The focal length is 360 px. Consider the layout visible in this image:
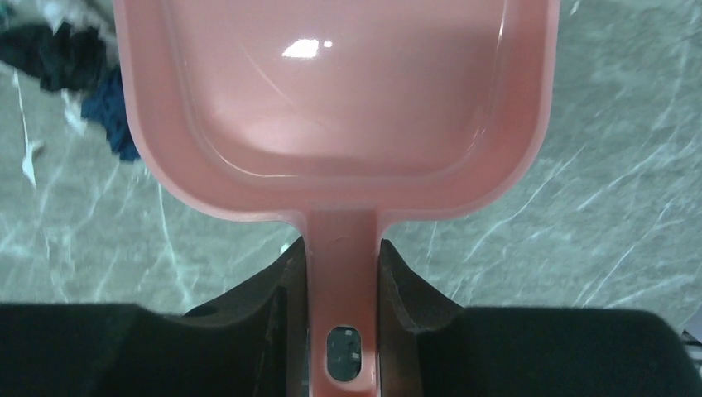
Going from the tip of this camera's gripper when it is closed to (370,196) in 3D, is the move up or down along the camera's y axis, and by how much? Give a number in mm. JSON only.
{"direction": "up", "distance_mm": 19}

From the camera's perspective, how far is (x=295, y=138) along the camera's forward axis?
14.1 cm

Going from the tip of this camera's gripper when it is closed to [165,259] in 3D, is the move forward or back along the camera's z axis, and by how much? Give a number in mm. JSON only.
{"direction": "forward", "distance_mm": 124}

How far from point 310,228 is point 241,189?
0.032 metres

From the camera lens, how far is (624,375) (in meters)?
0.029

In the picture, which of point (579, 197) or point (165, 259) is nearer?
point (165, 259)

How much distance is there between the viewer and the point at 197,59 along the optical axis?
0.131 metres

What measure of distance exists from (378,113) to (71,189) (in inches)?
9.08

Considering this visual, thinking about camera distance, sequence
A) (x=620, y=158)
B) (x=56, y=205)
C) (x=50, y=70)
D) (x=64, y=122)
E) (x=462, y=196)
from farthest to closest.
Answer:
(x=620, y=158)
(x=56, y=205)
(x=64, y=122)
(x=50, y=70)
(x=462, y=196)

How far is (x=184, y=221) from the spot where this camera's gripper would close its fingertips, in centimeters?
16.7

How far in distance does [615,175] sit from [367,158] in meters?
0.254

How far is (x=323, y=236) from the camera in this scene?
122 mm

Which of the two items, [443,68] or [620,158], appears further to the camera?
[620,158]

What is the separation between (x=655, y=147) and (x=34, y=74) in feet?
1.384

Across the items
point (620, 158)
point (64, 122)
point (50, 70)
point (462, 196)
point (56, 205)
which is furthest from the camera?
point (620, 158)

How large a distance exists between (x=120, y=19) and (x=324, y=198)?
0.085 metres

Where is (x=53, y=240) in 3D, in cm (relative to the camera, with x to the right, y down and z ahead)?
(-22.0, 3.1, 25.7)

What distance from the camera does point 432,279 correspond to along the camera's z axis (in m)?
0.312

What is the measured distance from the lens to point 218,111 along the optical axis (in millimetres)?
137

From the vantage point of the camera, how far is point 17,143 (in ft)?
0.750

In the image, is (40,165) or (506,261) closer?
(40,165)

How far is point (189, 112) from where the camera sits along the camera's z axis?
0.134 m

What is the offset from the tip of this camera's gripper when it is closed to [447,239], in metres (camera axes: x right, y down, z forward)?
(0.080, 0.017, 0.148)

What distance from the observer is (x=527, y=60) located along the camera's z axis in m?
0.133

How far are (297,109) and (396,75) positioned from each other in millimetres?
40

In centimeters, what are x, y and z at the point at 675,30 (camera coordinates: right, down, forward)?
(22.3, -11.7, 25.0)

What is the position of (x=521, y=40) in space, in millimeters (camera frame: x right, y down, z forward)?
(61, -59, 134)
